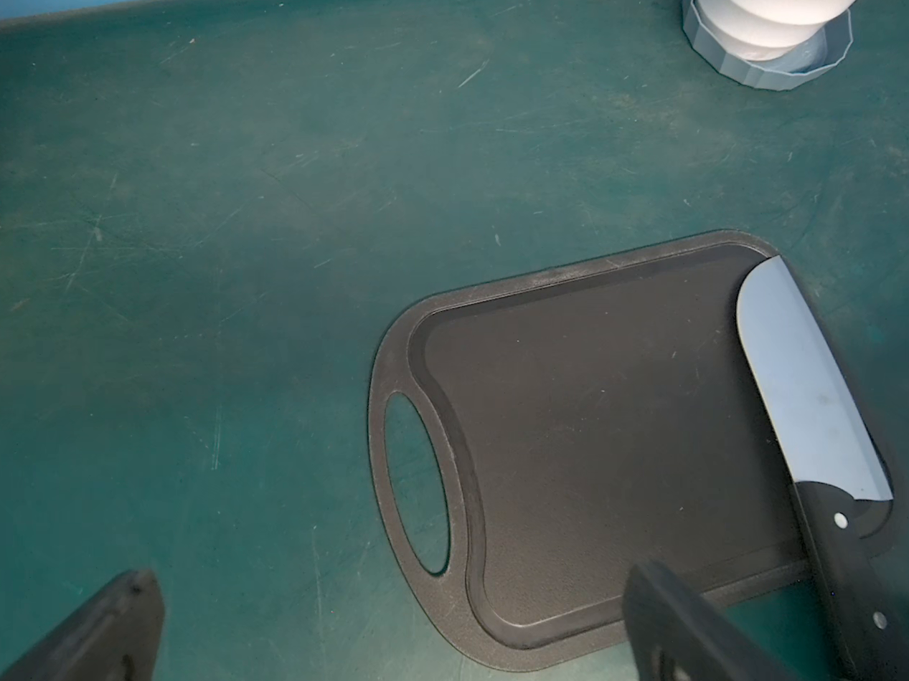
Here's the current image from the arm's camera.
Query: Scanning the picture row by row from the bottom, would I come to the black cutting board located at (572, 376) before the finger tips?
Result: No
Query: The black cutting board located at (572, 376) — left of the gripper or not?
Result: No
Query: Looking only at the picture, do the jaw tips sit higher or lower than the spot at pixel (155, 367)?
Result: Lower
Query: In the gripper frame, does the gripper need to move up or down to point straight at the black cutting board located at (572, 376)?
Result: Down
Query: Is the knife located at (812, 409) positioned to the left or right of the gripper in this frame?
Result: right
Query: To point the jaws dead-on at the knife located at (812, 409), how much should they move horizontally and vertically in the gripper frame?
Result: 0.257 m right, then 0.107 m down
